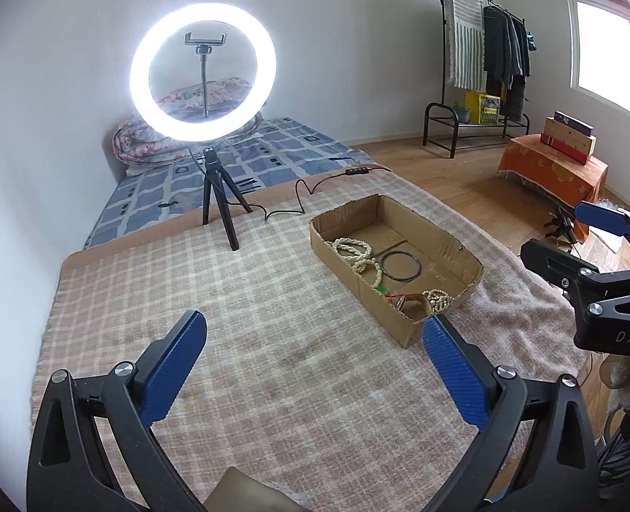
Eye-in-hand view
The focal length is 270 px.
Work out how far the surface at [303, 68] is from the checked blanket @ [268, 376]. In m, please.
1.764 m.
How far off is the checked blanket @ [268, 376] from whoever took this picture? In m, please.
0.304 m.
What is the Euclidean distance between the surface at [154, 289] and the surface at [230, 455]? In m, please.
0.328 m.
i need the depth for the surface at [485, 156]
In m, please.
1.746 m.
Give me the range from the camera to the surface at [154, 289]. In m, please.
0.424 m.
